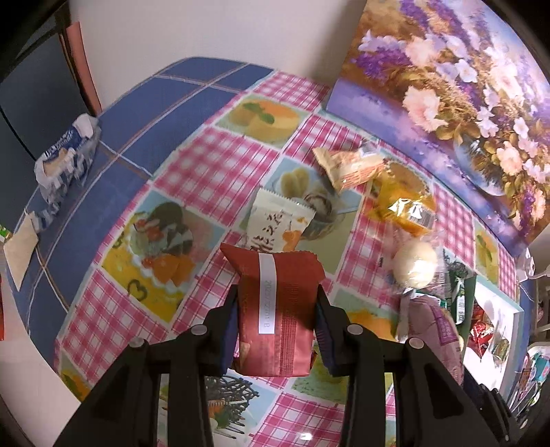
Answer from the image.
[request] How far is pixel 350,214 from me, looking through this camera?
1: 24 cm 2: 15 cm
[reply] 1: 24 cm
[request] what's the gap in depth from pixel 212,353 to pixel 441,212
1: 20 cm 2: 38 cm
[reply] 1: 20 cm
[request] From this vantage point, how far off is pixel 365,155?
1: 10 cm 2: 15 cm 3: 6 cm 4: 23 cm
[reply] 4: 23 cm
[request] How far would I have to move to get from pixel 212,353 to pixel 227,321 in a straight line? Roughly is fine.
[reply] 2 cm
[request] Estimate the distance from the camera to pixel 369,231.
1: 108 cm 2: 50 cm 3: 23 cm 4: 11 cm
[reply] 3: 23 cm
[request] How far does pixel 350,214 sit from pixel 265,82?
1: 7 cm 2: 20 cm 3: 32 cm 4: 12 cm
[reply] 3: 32 cm
